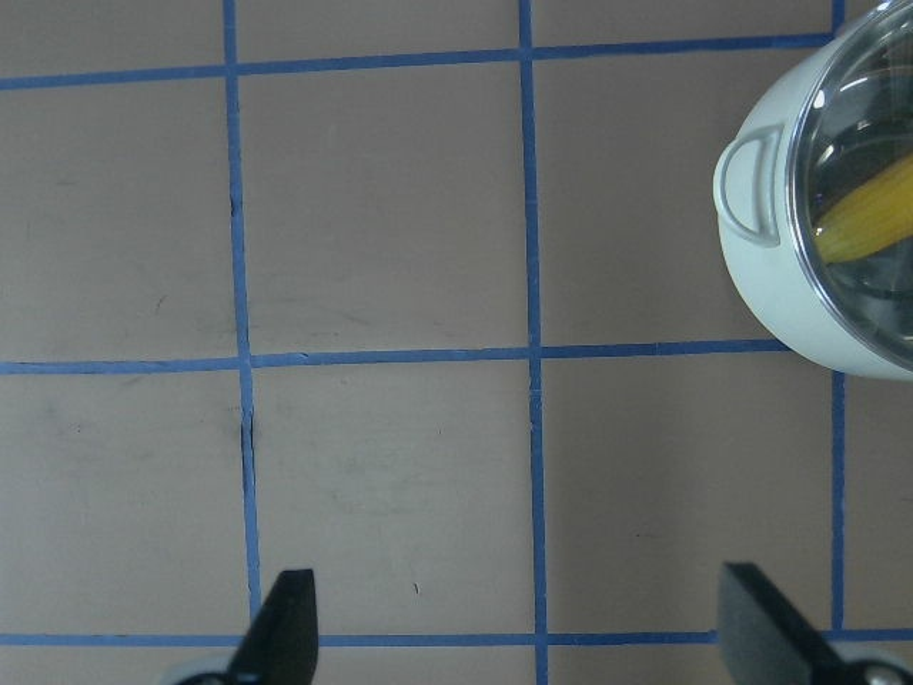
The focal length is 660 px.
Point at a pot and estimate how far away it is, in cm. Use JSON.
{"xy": [771, 271], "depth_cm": 42.3}
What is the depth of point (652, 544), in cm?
53.3
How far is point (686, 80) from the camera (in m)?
0.52
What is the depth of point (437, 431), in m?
0.54
